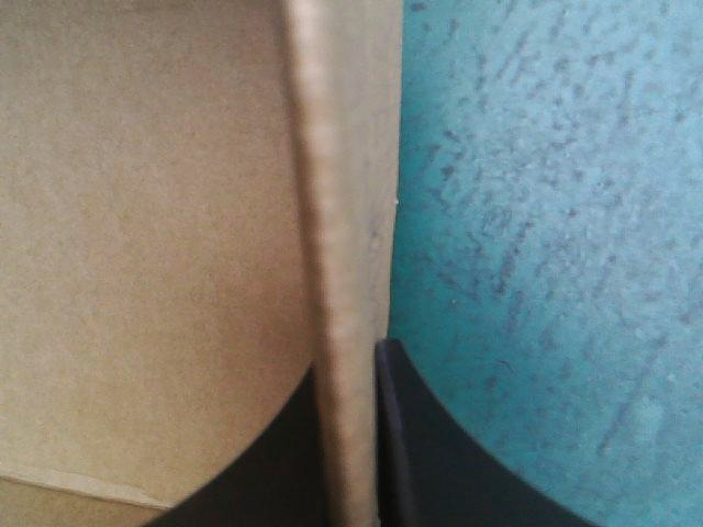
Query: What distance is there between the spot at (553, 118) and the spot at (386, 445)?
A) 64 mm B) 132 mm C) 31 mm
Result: B
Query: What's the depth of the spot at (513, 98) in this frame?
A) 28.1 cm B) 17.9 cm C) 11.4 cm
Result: B
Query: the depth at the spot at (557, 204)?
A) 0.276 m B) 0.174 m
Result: B
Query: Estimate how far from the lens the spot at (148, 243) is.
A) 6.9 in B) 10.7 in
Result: A
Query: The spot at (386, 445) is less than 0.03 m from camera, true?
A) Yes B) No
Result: B
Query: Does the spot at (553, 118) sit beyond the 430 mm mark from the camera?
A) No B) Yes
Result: A
